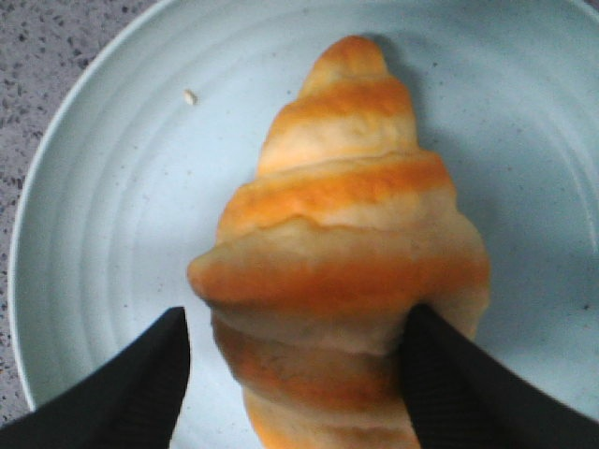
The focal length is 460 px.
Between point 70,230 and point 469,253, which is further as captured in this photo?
point 70,230

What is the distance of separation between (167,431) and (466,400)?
58 millimetres

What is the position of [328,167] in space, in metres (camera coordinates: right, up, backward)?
(0.006, 0.012, -0.116)

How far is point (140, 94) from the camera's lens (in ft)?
0.459

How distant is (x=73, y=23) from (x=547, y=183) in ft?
0.539

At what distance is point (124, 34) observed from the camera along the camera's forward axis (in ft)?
0.417

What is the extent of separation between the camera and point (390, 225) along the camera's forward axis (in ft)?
0.364

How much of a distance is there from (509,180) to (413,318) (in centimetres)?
7.1

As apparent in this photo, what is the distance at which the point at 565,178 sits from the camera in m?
0.148

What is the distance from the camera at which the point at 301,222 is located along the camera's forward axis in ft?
0.366

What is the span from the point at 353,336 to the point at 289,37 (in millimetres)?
92

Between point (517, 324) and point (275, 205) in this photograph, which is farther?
point (517, 324)

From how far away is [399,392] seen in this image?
11.6cm

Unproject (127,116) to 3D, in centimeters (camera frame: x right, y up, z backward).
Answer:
(-5.4, 3.0, -14.1)

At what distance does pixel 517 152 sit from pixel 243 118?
3.51 inches

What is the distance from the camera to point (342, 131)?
0.389 feet

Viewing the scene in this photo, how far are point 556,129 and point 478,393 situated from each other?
0.103 m

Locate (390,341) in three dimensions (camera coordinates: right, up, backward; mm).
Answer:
(21, -31, -112)

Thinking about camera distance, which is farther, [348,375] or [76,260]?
[76,260]

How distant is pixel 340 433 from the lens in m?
0.119

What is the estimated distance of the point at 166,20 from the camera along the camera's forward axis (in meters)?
0.130
